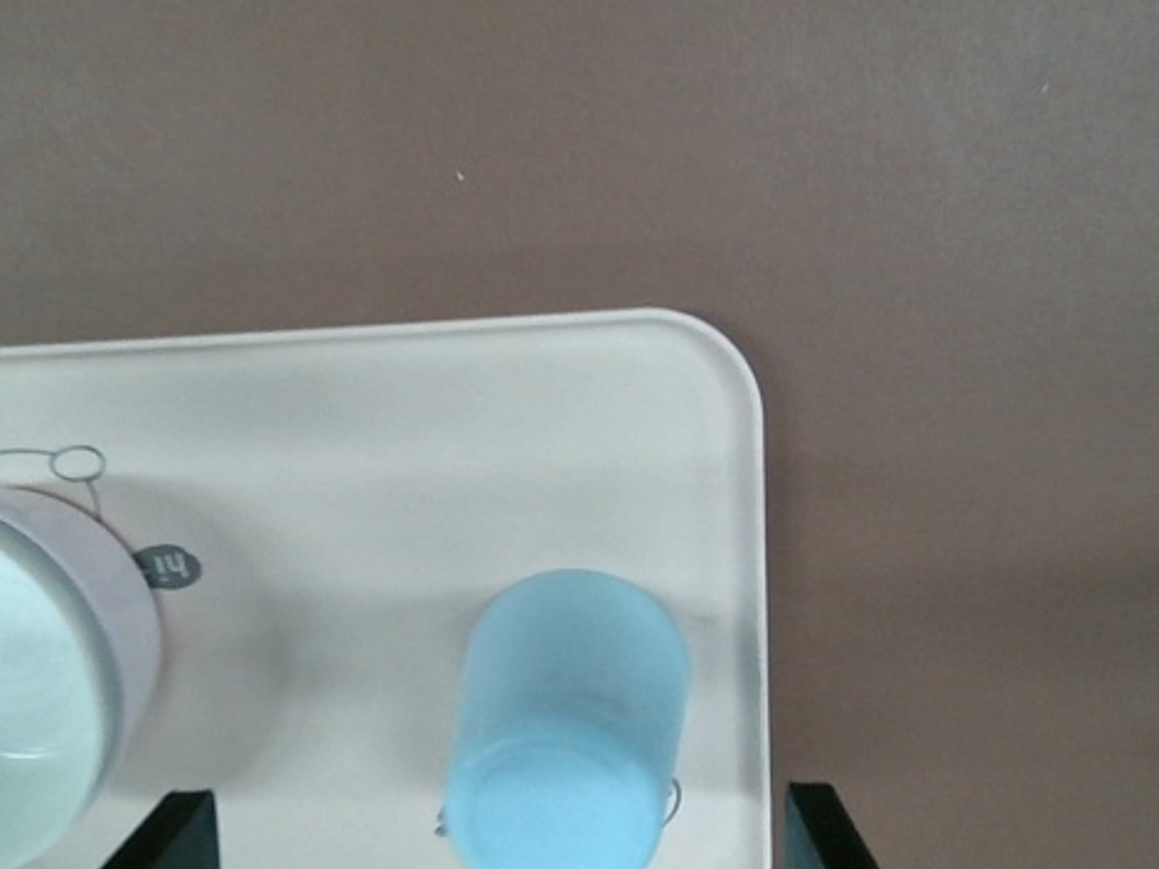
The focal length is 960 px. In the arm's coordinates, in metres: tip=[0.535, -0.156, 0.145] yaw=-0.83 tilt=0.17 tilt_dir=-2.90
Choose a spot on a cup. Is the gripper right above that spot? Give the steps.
Cup: at (564, 744)
Where the gripper would land: (571, 528)
Error right in the image ≈ 0.005 m
Error up in the image ≈ -0.025 m
Image right, in the arm's axes = (cos(yaw), sin(yaw)) = (cos(-0.83), sin(-0.83)) = (0.675, -0.738)
Image up, in the arm's axes = (-sin(yaw), cos(yaw)) = (0.738, 0.675)
Move = error right * image right + error up * image up = 0.005 * (0.675, -0.738) + (-0.025) * (0.738, 0.675) = (-0.015, -0.021) m
Target = tip + move = (0.535, -0.156) + (-0.015, -0.021) = (0.520, -0.177) m
Distance to move = sqrt((-0.015)^2 + (-0.021)^2) = 0.026 m
Lined up (within 0.02 m)? 0.026 >= 0.02, so no
